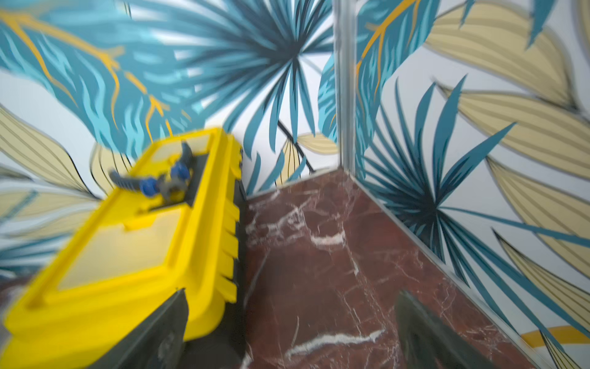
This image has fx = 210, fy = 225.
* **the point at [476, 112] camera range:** 0.25 m
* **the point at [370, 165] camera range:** 0.51 m
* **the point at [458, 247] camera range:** 0.33 m
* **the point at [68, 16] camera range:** 0.32 m
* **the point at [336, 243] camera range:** 0.38 m
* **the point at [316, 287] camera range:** 0.33 m
